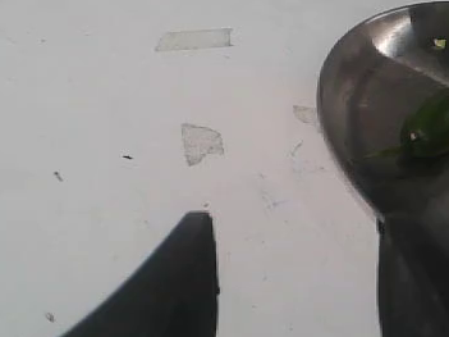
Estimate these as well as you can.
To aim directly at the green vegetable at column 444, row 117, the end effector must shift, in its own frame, down.
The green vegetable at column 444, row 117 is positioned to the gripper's right.
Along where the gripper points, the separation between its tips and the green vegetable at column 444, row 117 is 21.9 centimetres.
